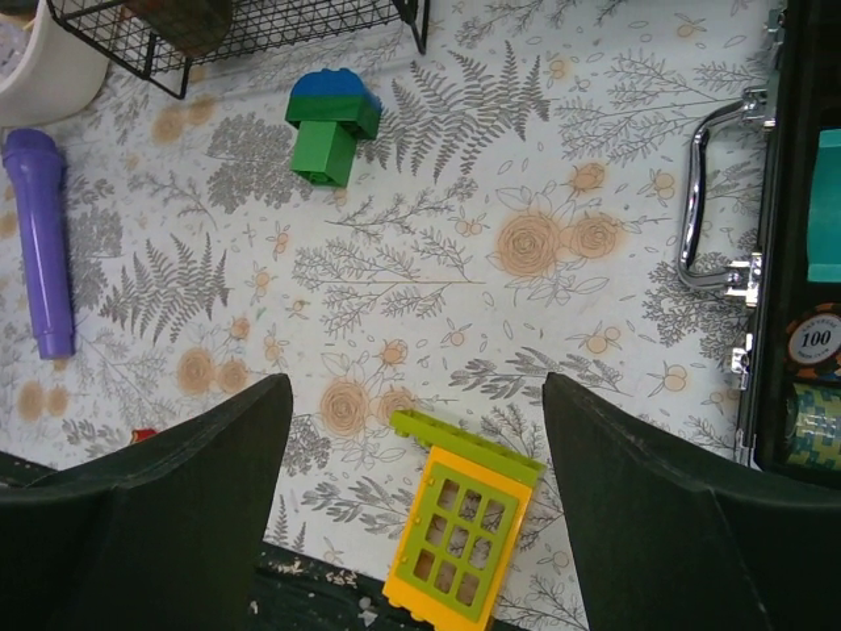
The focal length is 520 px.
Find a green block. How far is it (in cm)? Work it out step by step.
Position in the image: (325, 147)
Endpoints: (294, 145), (353, 159)
Size in pixels = √((353 - 294)² + (159 - 145)²) = 61 px
Actual size ≈ 4.4 cm
Depth = focal length · actual size / size in pixels = 520 · 4.4 / 61 = 37.5 cm
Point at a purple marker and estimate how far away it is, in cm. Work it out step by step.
Position in the image: (33, 163)
Endpoints: (27, 129), (67, 356)
Size in pixels = √((67 - 27)² + (356 - 129)²) = 230 px
Actual size ≈ 23.0 cm
Depth = focal length · actual size / size in pixels = 520 · 23.0 / 230 = 52.0 cm
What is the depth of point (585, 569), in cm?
11.2
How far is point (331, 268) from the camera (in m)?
0.391
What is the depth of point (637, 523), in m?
0.085
